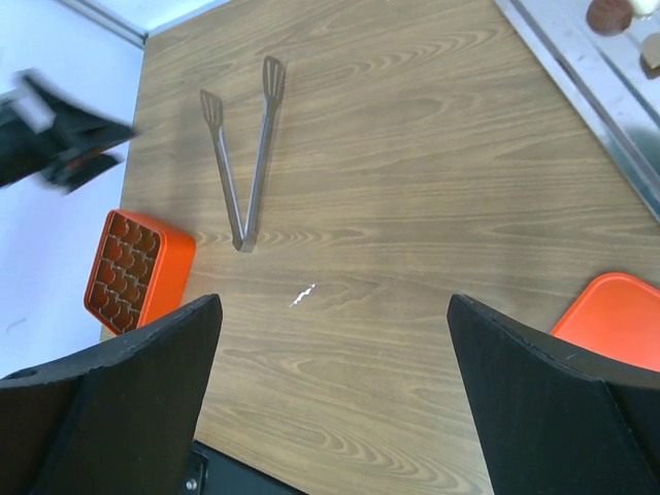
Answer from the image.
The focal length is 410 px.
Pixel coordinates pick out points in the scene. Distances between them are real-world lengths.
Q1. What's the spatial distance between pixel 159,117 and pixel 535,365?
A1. 81.2 cm

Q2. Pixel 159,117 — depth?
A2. 75.2 cm

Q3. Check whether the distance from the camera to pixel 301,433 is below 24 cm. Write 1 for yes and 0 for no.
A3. 0

